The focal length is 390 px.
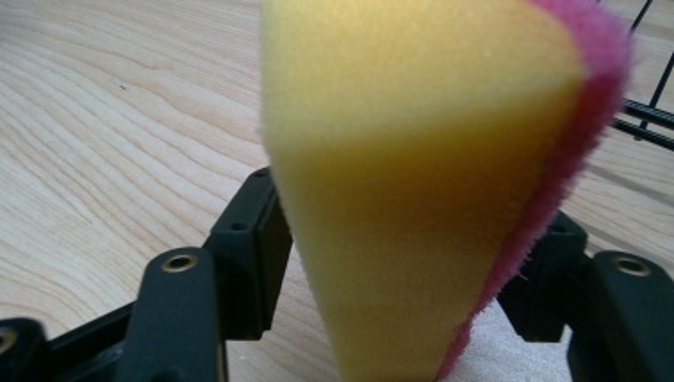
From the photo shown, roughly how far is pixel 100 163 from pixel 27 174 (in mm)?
34

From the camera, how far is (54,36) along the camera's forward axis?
0.259 meters

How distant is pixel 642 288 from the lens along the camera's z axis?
6.1cm

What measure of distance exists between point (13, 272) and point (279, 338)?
0.356 feet

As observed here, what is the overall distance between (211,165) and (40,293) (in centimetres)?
7.8

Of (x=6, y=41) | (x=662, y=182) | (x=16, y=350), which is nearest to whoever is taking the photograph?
(x=16, y=350)

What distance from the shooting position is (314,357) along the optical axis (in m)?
0.122

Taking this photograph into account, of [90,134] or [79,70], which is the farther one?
[79,70]

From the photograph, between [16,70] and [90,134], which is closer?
[90,134]

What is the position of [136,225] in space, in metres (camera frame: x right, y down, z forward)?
(-0.081, 0.014, 0.159)

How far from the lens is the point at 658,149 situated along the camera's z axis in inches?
6.15

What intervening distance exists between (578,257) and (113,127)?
0.678 feet

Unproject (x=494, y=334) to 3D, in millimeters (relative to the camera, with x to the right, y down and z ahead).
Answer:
(49, 45, 120)

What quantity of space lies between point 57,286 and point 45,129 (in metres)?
0.098

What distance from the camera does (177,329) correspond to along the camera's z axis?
0.055 metres

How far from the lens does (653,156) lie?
0.154 metres

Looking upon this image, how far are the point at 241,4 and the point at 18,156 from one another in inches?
6.25

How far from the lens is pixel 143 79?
21.9 centimetres

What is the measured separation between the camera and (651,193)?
144 mm

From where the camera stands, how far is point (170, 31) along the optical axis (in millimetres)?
249

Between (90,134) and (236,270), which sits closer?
(236,270)

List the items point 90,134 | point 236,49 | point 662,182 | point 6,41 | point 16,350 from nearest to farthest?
point 16,350, point 662,182, point 90,134, point 236,49, point 6,41

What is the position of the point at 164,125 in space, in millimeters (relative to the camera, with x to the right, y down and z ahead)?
(-85, -32, 194)
